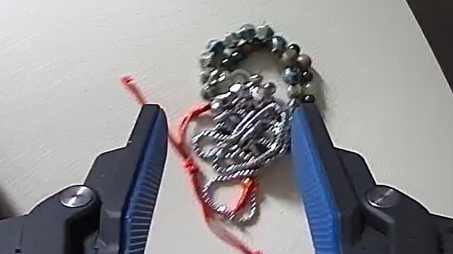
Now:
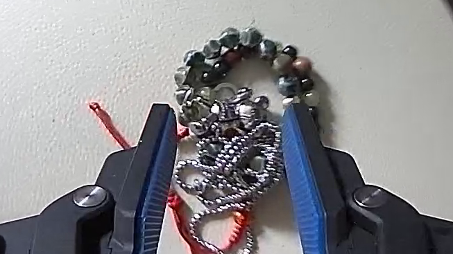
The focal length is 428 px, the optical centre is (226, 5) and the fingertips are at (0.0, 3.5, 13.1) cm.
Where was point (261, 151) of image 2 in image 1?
[270, 126]
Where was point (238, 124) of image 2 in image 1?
[252, 103]
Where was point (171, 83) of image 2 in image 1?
[196, 65]
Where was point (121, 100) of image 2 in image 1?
[152, 75]
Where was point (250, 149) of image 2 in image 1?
[261, 124]
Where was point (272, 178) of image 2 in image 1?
[278, 149]
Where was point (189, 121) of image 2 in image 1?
[213, 96]
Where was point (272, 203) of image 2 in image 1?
[274, 173]
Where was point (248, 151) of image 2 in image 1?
[260, 125]
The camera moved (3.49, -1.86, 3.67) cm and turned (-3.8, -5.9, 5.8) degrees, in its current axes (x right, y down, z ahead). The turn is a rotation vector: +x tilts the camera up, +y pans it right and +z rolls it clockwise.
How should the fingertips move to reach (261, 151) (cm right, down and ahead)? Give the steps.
In image 1: (270, 126)
Lens distortion: small
Corrected for the turn = (270, 126) rotated by (3.8, 5.9, -5.8) degrees = (325, 90)
Disparity in x = 325 − 261 = 64 px
Pixels from centre = 325 − 226 = 99 px
Depth = (focal length × move right − pixels from centre × move ahead) ÷ disparity = (428 × 3.49 − 99 × 3.67) ÷ 64 = (1493.72 − 363.33) ÷ 64 = 1130.39 ÷ 64 = 17.7 cm
Right of the camera ≈ 1.5 cm
Down from the camera ≈ 6.3 cm
From the fingertips = (right, down, depth) − fingertips = (1.5, 6.3, 17.7) − (0.0, 3.5, 13.1) = (1.5, 2.8, 4.6) cm
Between the fingers? no
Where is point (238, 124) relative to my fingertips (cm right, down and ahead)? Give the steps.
In image 1: (252, 103)
Lens distortion: small
Corrected for the turn = (252, 103) rotated by (3.8, 5.9, -5.8) degrees = (304, 69)
Disparity in x = 304 − 238 = 66 px
Pixels from centre = 304 − 226 = 78 px
Depth = (focal length × move right − pixels from centre × move ahead) ÷ disparity = (428 × 3.49 − 78 × 3.67) ÷ 66 = (1493.72 − 286.26) ÷ 66 = 1207.46 ÷ 66 = 18.3 cm
Right of the camera = (x − centre x) × depth ÷ focal length = (238 − 226) × 18.3 ÷ 428 = 0.5 cm
Down from the camera = (y − centre y) × depth ÷ focal length = (124 − 5) × 18.3 ÷ 428 = 5.1 cm
From the fingertips = (right, down, depth) − fingertips = (0.5, 5.1, 18.3) − (0.0, 3.5, 13.1) = (0.5, 1.6, 5.2) cm
Between the fingers? no
